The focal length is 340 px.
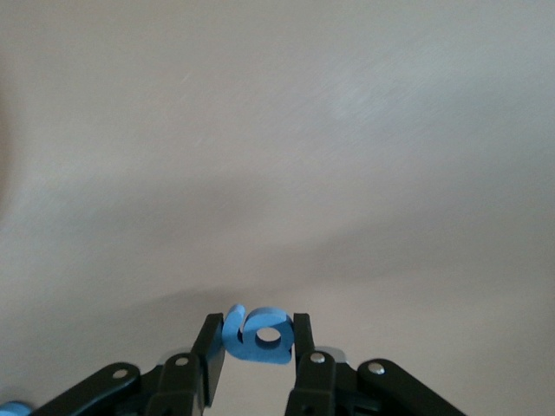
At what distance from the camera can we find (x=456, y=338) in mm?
241

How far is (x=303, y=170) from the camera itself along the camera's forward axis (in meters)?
0.213

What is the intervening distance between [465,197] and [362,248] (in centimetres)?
7.8

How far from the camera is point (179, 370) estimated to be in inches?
4.34

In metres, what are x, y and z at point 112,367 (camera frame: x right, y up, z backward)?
(-0.054, -0.051, -0.108)

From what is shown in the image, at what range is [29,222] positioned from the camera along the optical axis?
7.91 inches

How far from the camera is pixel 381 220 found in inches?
8.77

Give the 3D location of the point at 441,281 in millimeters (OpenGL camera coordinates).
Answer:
(113, -50, -233)

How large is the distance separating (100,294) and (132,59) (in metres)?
0.145

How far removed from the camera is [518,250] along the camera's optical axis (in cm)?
23.6

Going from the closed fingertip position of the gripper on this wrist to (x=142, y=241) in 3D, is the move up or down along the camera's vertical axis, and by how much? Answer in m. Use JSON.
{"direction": "up", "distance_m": 0.040}

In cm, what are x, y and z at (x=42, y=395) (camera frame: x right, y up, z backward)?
(-15.4, -12.1, -21.7)

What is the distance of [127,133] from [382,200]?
6.49 inches

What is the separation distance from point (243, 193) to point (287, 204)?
2.9 centimetres

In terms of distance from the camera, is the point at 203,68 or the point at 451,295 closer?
the point at 203,68

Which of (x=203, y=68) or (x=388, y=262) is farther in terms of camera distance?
(x=388, y=262)

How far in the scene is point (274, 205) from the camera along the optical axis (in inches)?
8.44

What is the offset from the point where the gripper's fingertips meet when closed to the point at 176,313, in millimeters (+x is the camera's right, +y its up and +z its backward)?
(-56, -8, -54)

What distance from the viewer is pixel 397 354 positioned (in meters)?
0.238

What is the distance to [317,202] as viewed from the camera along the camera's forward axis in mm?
217

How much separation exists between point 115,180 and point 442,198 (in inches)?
8.29

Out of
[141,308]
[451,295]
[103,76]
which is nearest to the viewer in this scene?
[103,76]

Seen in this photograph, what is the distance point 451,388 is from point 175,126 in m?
0.267

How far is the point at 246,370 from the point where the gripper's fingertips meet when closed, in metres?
0.082

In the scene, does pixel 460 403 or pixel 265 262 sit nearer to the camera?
pixel 265 262

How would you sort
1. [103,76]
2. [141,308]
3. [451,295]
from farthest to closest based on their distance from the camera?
[451,295], [141,308], [103,76]

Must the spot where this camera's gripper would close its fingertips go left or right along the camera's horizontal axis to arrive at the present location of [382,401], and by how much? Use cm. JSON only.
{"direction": "right", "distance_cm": 4.1}
